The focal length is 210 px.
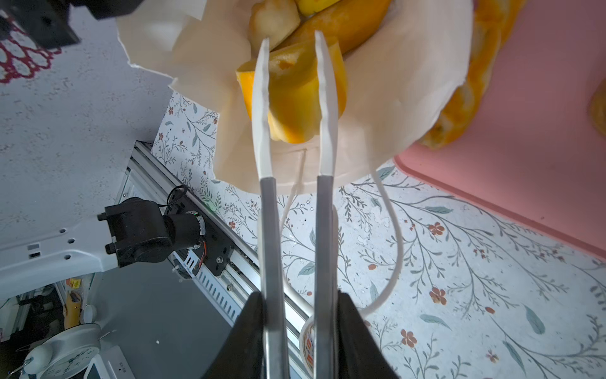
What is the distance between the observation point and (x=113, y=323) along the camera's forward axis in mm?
545

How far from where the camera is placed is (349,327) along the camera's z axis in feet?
0.235

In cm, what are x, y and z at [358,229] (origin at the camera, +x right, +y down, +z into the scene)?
(8.1, 5.9, 29.7)

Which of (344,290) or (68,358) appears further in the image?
(68,358)

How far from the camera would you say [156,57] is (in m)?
0.140

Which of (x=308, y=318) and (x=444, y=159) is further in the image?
(x=308, y=318)

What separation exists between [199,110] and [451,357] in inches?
22.18

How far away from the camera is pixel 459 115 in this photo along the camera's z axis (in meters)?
0.232

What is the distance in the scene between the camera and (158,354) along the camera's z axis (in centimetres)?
46.1

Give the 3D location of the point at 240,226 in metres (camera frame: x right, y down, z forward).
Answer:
(-0.111, 0.073, 0.388)

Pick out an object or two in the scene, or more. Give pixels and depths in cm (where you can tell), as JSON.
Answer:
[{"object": "braided stick", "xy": [469, 92]}, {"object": "pink tray", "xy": [540, 114], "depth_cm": 22.2}, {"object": "yellow loaf", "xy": [294, 95]}]

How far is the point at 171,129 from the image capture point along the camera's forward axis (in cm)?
49.7

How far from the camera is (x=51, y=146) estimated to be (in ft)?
1.447

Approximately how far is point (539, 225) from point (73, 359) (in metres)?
0.901

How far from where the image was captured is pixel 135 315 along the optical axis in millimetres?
506

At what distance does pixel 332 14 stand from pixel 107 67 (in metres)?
0.522

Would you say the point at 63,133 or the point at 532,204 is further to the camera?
the point at 63,133
